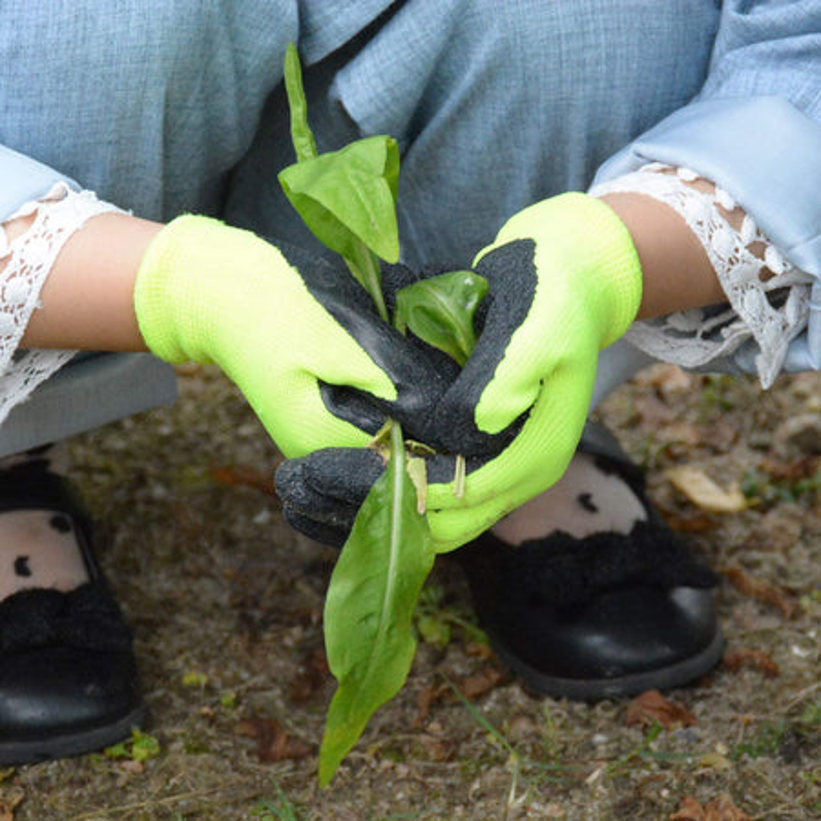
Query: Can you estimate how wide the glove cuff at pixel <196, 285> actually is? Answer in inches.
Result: I'd say 2.4in.
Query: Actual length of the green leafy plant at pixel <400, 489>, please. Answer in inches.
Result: 11.5in, roughly.
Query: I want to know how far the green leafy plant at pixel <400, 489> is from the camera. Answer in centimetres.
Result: Close to 70.5cm.
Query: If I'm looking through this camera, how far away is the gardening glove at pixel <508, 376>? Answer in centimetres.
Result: About 70.3cm from the camera.
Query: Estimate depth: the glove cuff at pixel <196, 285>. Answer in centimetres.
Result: 74.4cm, roughly.
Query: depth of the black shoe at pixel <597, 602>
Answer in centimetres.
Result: The depth is 90.5cm.
